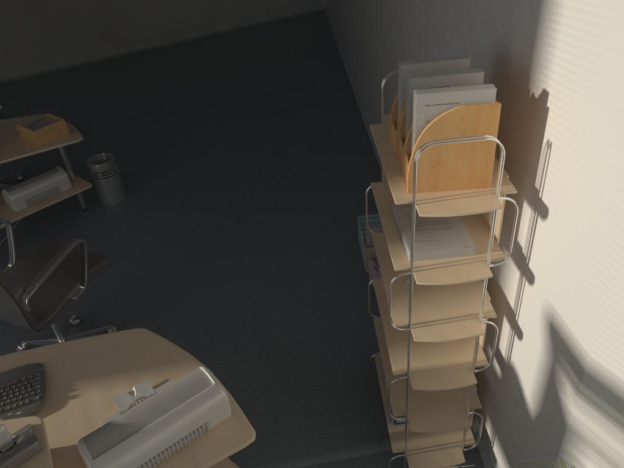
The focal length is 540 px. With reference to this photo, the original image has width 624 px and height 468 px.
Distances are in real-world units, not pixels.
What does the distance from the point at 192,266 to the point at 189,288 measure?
23 cm

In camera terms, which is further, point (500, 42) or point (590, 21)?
point (500, 42)

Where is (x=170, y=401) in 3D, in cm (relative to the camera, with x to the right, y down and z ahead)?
(-43, 51, 166)

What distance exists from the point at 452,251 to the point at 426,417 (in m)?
0.78

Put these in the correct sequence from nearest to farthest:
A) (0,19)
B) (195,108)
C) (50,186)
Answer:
(50,186), (195,108), (0,19)

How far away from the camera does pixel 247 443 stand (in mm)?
1697

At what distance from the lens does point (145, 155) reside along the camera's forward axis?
201 inches

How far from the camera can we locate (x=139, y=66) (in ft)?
24.4

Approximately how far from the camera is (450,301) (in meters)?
1.92

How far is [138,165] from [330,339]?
2856 millimetres

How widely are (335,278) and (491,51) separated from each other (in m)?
1.89

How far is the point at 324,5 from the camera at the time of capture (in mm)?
9206

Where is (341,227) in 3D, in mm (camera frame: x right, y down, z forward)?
(213, -46, 3889)

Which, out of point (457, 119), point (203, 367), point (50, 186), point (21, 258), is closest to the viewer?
point (457, 119)

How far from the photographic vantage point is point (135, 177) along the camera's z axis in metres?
4.78

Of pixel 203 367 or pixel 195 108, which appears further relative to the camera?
pixel 195 108

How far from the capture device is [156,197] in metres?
4.46

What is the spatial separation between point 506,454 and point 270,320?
1.49 meters

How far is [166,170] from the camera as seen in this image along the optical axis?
4837 mm

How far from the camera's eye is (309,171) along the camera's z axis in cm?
461

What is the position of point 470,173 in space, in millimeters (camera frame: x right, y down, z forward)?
(457, -174, 1555)

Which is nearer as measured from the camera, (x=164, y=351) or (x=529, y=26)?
(x=529, y=26)

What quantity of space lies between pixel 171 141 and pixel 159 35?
11.6ft
